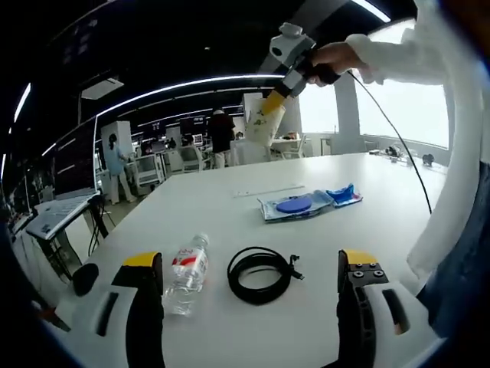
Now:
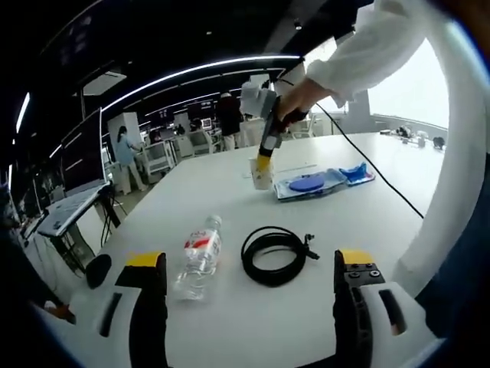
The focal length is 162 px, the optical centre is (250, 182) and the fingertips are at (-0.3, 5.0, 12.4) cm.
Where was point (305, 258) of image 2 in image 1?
[290, 278]
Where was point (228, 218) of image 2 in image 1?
[215, 237]
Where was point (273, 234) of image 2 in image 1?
[259, 254]
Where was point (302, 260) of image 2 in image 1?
[287, 280]
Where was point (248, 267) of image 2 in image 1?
[234, 285]
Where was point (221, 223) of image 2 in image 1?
[208, 242]
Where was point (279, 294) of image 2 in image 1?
[265, 311]
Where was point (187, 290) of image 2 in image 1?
[174, 305]
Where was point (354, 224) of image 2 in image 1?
[339, 245]
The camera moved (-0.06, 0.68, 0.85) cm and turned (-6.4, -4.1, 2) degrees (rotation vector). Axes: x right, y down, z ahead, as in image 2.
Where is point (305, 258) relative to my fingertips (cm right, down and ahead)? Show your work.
Match in image 1: (290, 278)
Lens distortion: too large to triangulate
Depth: about 22.2 cm
Right of the camera: about 8.6 cm
Down from the camera: about 11.9 cm
Offset = (right, down, depth) - fingertips = (8.6, 11.9, 22.2) - (-0.3, 5.0, 12.4) = (8.9, 6.9, 9.8) cm
Would the fingertips close on that exact spot? no
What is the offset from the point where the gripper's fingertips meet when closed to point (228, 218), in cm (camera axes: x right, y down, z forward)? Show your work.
Match in image 1: (215, 237)
Lens distortion: small
Without the rotation = (215, 237) rotated by (6.4, 4.1, -2) degrees = (229, 218)
Disparity in x = 229 - 228 = 1 px, too small to triangulate
Depth: about 38.1 cm
Right of the camera = (x - centre x) * depth / focal length = (228 - 250) * 38.1 / 162 = -5.2 cm
Down from the camera = (y - centre y) * depth / focal length = (218 - 182) * 38.1 / 162 = 8.5 cm
Offset = (right, down, depth) - fingertips = (-5.2, 8.5, 38.1) - (-0.3, 5.0, 12.4) = (-4.9, 3.5, 25.7) cm
Would the fingertips close on that exact spot? no
